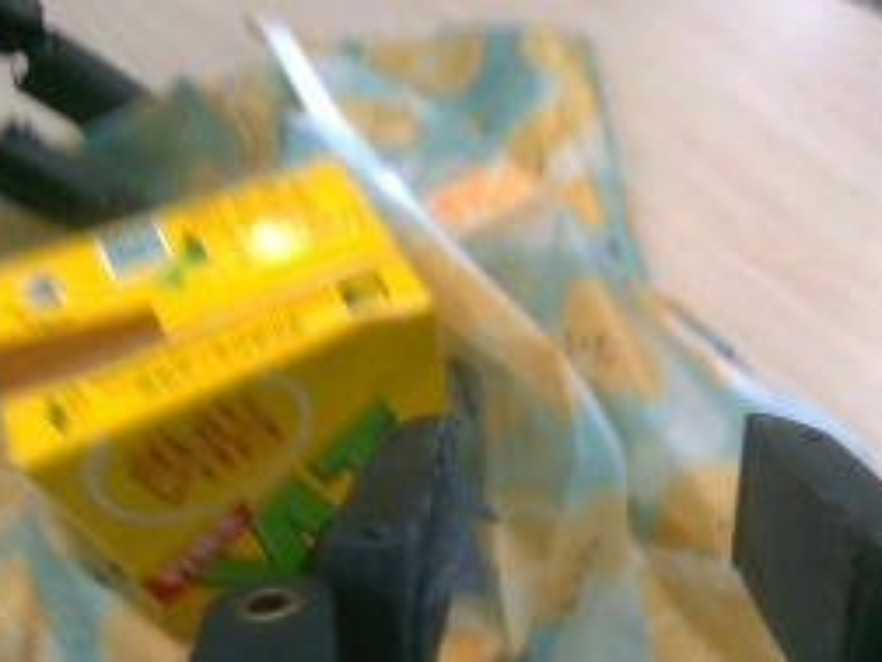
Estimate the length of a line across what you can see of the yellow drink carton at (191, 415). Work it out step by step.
Actual size ≈ 6.5 cm
Edge pixels: (27, 470), (436, 333)
Apparent size = √((436 - 27)² + (470 - 333)²) = 431 px
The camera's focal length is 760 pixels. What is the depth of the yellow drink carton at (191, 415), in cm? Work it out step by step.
Depth = focal length × actual size / apparent size = 760 × 6.5 / 431 = 11.5 cm
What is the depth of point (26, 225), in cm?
21.7
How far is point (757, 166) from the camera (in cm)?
30.6
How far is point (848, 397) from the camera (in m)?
0.244
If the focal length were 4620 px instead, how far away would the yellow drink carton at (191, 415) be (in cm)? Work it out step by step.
Depth = focal length × actual size / apparent size = 4620 × 6.5 / 431 = 69.7 cm
